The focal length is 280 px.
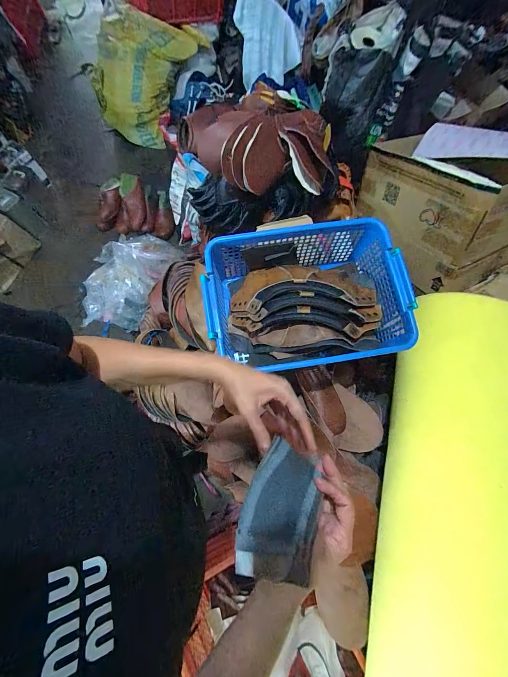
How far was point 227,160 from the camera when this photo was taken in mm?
767

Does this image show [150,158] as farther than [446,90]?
Yes

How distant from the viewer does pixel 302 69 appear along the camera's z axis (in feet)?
3.456

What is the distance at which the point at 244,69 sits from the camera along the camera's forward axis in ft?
4.391

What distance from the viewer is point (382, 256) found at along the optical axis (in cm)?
66.2

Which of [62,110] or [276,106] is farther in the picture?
[62,110]

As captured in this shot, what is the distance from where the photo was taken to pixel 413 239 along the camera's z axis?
3.057 feet

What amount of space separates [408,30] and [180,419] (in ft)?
4.437

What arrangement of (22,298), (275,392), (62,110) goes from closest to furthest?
(275,392) < (22,298) < (62,110)

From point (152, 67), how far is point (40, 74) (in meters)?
0.756

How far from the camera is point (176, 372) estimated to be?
386 mm

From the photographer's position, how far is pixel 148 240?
140.2 centimetres

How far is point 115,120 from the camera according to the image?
5.188 feet

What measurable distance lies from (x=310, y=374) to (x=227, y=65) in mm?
2067

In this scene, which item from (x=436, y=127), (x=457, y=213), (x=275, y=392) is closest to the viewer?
(x=275, y=392)

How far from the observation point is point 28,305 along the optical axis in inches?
58.18

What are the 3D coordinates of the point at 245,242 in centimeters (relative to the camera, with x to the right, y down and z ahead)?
(-1.8, -21.5, 63.7)

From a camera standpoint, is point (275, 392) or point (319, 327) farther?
point (319, 327)

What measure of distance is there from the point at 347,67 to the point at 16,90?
1.920m

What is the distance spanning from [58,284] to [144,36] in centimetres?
129.3

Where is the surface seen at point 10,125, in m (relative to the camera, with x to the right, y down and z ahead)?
(-1.421, -1.241, 1.662)

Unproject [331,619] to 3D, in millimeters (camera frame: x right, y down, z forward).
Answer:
(152, 551, 559)

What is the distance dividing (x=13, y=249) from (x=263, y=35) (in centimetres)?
151.1
